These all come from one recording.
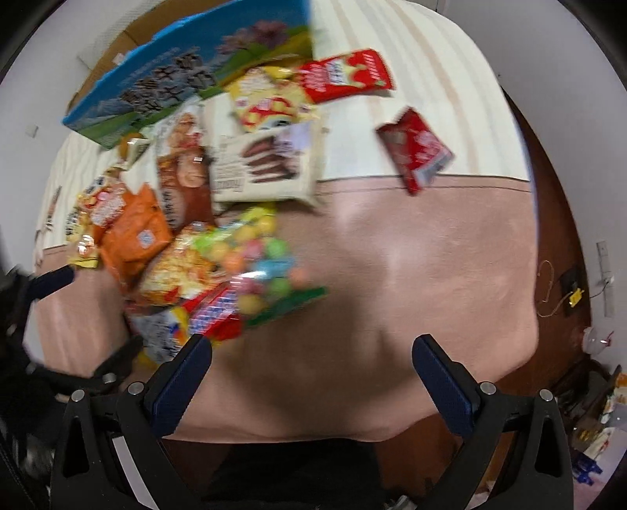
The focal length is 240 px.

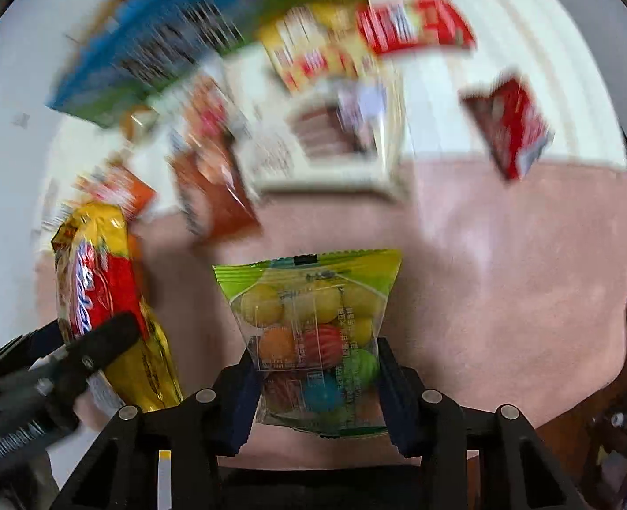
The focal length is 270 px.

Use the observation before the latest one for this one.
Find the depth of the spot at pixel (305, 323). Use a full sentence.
The spot at pixel (305, 323) is at a depth of 19.3 cm.
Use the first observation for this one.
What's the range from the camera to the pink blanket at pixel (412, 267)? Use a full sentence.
The z-distance from the camera to the pink blanket at pixel (412, 267) is 18.9 cm.
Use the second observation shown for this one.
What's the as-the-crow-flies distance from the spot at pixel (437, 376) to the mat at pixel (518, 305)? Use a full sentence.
Measured point to point, the spot at pixel (437, 376) and the mat at pixel (518, 305) are 8.0 cm apart.
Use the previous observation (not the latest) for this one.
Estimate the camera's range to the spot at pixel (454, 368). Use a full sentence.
The image puts the spot at pixel (454, 368) at a depth of 7.5 cm.
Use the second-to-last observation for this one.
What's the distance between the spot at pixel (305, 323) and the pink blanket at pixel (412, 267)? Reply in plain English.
Straight-line distance, the spot at pixel (305, 323) to the pink blanket at pixel (412, 267): 9.9 cm.
